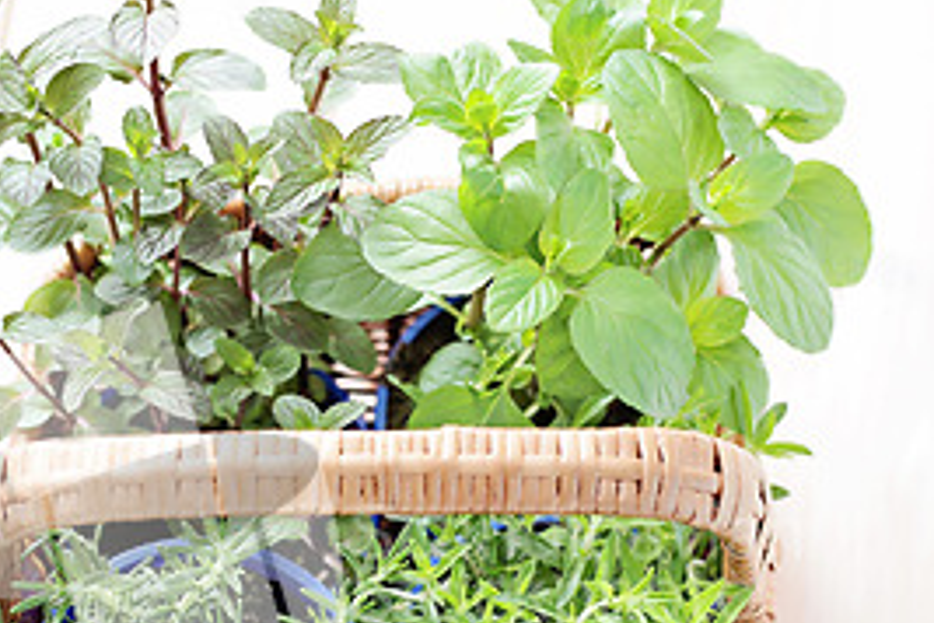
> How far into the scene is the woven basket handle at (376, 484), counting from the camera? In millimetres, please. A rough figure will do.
About 898 millimeters.
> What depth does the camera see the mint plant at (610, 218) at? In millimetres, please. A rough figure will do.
About 926 millimeters.
